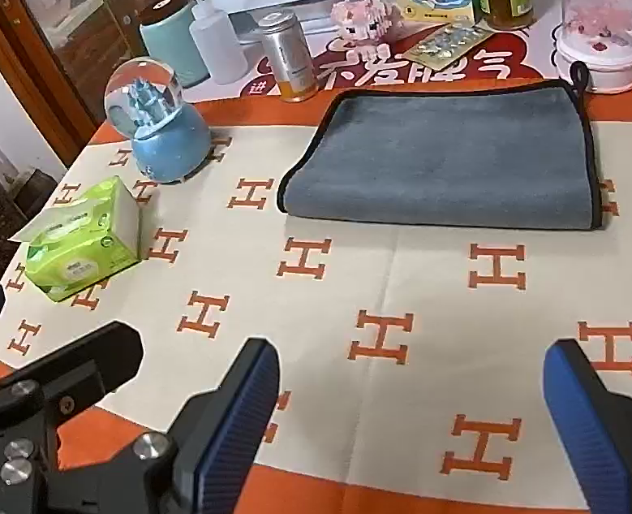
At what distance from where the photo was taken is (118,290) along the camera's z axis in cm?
51.8

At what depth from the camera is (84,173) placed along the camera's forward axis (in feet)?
2.304

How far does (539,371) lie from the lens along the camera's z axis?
12.59 inches

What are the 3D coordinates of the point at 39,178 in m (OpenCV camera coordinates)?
(-1.027, -0.257, 1.602)

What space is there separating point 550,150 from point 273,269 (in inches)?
11.07

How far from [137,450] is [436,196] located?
0.368 m

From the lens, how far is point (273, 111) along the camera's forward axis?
2.045ft

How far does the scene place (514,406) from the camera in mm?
312

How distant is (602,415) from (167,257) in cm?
48.8

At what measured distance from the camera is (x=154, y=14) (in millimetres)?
680

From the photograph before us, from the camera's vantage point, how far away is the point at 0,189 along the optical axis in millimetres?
1372

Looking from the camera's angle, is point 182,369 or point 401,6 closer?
point 182,369

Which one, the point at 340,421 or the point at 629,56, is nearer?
the point at 340,421

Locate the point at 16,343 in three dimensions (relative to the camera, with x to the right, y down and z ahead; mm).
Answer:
(-376, 112, 529)

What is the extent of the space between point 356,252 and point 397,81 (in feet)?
0.870

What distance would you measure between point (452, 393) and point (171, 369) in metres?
0.247

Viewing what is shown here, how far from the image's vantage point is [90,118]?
1.374 meters

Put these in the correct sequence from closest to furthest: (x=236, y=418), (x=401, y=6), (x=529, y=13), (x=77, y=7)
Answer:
(x=236, y=418) < (x=529, y=13) < (x=401, y=6) < (x=77, y=7)

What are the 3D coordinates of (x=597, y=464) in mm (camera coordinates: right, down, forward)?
(54, 44, 83)

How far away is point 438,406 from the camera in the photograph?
0.333 metres

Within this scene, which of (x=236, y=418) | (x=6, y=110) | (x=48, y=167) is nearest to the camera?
(x=236, y=418)

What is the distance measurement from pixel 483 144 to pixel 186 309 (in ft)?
1.077

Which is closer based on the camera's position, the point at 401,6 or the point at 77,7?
the point at 401,6
